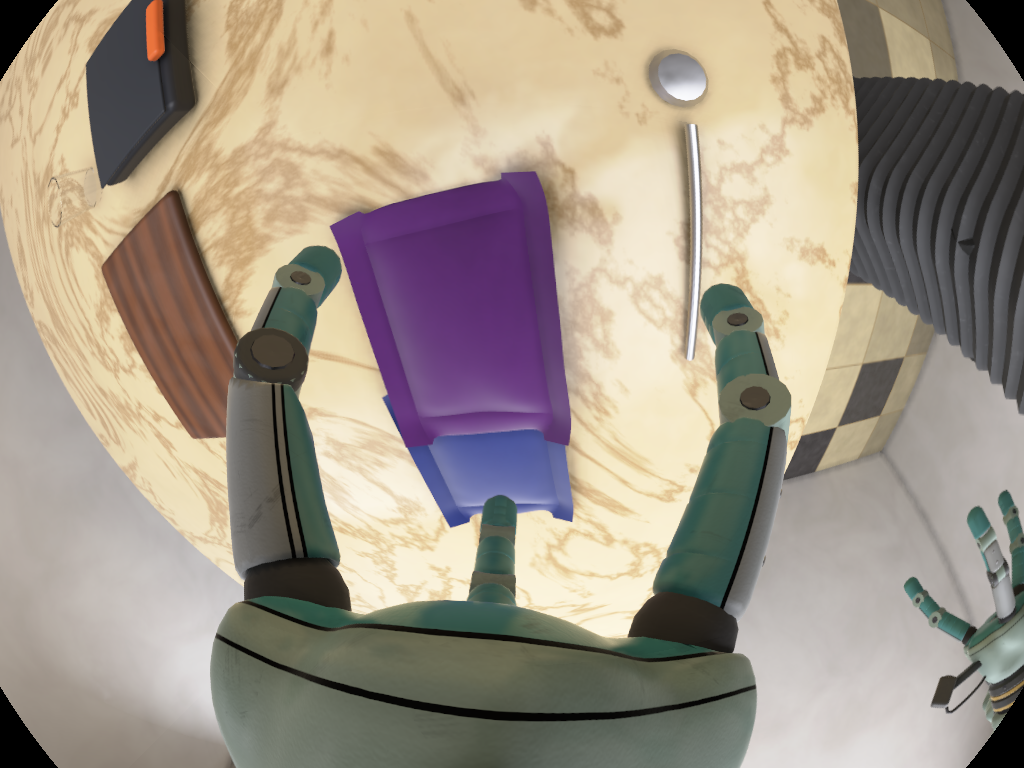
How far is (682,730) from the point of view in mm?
23

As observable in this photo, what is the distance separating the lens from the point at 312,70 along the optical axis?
0.453 feet

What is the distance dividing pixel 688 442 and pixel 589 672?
31.3 cm

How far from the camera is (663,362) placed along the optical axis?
0.818 feet

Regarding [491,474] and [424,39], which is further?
[491,474]

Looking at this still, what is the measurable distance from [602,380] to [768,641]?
1543 millimetres

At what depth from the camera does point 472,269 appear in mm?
203

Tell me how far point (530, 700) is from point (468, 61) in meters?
0.239

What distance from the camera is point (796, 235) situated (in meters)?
0.180

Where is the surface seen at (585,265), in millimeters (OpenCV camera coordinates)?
(46, -74, 213)

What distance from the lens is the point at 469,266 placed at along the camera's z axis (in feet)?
0.664

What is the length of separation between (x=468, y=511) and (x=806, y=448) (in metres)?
1.823

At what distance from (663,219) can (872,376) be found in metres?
1.833

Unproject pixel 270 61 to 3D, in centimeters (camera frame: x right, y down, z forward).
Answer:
(-16.0, -21.4, 12.8)

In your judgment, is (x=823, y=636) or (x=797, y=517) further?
(x=797, y=517)

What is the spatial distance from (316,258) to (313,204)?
0.469 feet

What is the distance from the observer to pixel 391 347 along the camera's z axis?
24.5cm

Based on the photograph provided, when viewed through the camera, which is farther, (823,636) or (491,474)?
(823,636)

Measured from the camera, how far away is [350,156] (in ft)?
0.577

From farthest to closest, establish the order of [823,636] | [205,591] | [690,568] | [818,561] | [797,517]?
[797,517], [818,561], [205,591], [823,636], [690,568]

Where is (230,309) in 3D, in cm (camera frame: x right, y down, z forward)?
(-24.6, -6.5, 24.1)

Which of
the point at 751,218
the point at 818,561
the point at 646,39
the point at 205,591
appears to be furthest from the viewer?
the point at 818,561

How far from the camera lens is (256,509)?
0.045 metres
